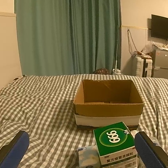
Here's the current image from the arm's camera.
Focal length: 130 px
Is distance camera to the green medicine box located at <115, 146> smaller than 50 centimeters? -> Yes
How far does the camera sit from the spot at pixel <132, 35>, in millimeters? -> 2120
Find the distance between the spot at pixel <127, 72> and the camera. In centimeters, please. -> 236.5
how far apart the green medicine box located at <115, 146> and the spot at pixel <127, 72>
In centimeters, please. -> 229.7
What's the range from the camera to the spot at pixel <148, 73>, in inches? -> 73.4
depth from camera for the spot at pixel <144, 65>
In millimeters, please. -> 1836
